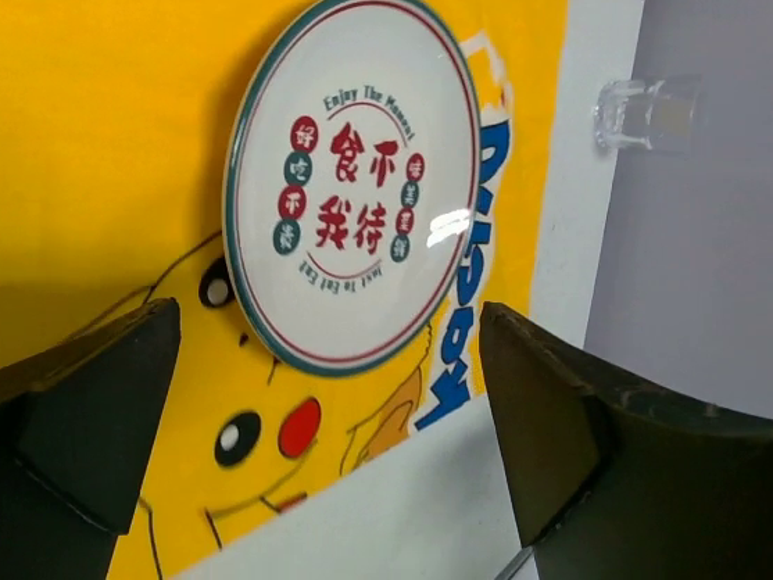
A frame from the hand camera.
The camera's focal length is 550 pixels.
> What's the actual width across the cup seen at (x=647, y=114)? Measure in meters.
approx. 0.090 m
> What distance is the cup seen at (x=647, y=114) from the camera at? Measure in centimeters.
approx. 53.4 cm
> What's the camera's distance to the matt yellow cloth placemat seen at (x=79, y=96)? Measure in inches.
approx. 7.3 in
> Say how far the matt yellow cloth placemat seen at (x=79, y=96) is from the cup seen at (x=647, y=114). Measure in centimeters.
approx. 52.9 cm
